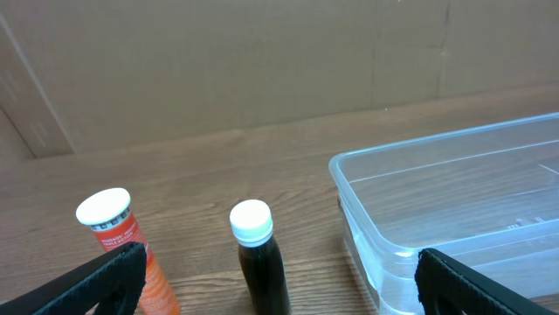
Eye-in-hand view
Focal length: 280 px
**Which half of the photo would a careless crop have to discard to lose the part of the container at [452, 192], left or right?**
right

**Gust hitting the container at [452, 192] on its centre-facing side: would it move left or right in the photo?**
right

